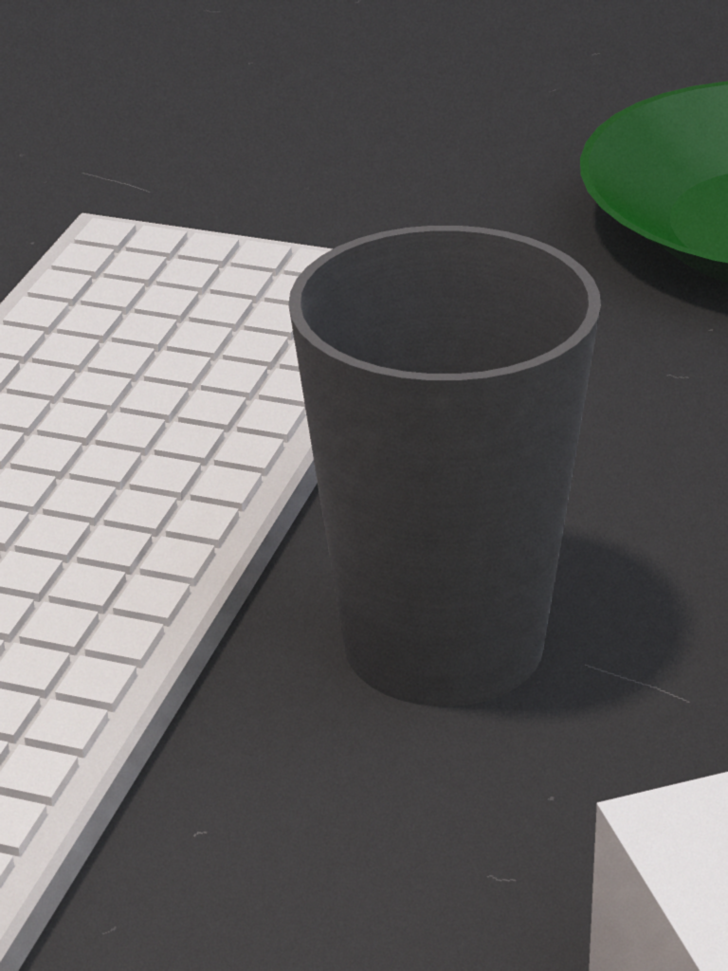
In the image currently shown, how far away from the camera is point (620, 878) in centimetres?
54.3

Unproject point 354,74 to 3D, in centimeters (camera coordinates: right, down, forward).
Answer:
(-0.4, -16.4, 99.2)

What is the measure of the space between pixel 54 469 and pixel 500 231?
6.31 inches

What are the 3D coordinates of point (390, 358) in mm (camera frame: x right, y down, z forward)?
(7, -34, 665)

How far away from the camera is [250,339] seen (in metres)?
0.787

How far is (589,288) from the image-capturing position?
62.5cm

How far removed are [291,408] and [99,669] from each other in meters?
0.136

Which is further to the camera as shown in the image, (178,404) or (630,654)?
(178,404)

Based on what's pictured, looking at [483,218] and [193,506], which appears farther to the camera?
[483,218]

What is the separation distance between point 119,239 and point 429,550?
26.1cm

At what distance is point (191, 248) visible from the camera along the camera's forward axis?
2.749 ft

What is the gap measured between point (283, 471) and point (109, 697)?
0.116 meters

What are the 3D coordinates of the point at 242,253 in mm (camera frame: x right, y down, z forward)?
(-41, -78, 835)

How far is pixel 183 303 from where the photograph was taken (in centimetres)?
80.7

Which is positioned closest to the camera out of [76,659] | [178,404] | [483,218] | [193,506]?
[76,659]

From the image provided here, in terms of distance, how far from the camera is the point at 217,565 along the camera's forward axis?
0.691 meters

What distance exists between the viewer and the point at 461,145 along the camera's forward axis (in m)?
0.938

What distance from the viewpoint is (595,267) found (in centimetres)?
85.7

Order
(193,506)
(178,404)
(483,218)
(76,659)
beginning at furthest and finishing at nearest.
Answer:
(483,218) > (178,404) > (193,506) > (76,659)

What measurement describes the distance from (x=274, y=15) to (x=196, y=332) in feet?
0.957

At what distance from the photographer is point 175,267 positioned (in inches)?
32.56

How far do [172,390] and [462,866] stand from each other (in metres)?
0.214

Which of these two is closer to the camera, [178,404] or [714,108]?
[178,404]
